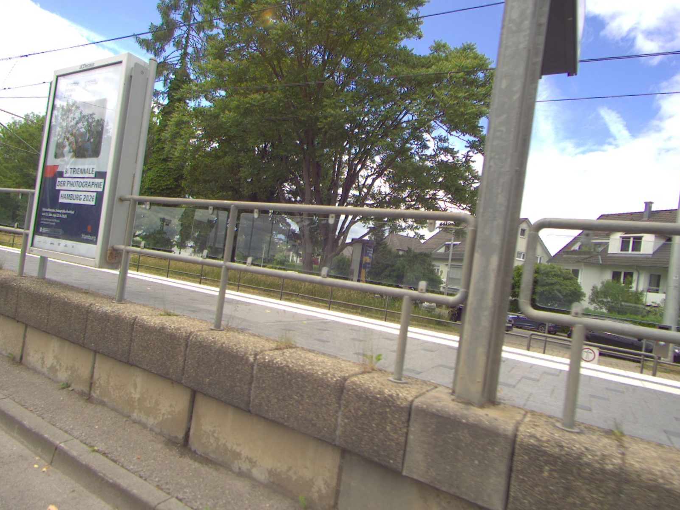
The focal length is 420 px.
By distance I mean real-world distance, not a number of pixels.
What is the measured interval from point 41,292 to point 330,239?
17.3 meters

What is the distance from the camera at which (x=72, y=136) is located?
160 inches

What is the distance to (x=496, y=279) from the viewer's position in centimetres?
203

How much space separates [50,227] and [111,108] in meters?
1.31

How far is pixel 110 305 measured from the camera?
354 cm

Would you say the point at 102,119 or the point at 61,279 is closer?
the point at 102,119

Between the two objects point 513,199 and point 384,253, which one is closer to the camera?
point 513,199

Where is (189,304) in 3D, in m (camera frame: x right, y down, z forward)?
(-1.53, 0.48, 4.22)

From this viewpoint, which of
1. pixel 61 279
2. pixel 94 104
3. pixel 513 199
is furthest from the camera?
pixel 61 279

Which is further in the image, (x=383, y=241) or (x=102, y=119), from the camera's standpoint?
(x=383, y=241)

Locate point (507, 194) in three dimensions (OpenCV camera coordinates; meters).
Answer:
(0.81, -0.28, 2.05)

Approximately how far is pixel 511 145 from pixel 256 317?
9.12 feet

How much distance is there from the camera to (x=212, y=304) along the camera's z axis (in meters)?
4.52

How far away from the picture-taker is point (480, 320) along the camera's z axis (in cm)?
204

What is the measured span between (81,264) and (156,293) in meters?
1.20

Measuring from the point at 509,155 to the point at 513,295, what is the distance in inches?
25.8

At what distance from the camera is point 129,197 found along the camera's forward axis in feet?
11.9

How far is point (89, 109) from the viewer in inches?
155

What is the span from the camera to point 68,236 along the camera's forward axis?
13.0 ft

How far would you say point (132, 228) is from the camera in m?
3.56

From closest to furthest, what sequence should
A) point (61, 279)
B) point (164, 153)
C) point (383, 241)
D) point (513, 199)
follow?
point (513, 199)
point (61, 279)
point (164, 153)
point (383, 241)

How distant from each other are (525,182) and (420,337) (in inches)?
91.3

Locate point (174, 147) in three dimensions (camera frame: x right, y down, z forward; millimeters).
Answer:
(-8855, -5515, 22507)
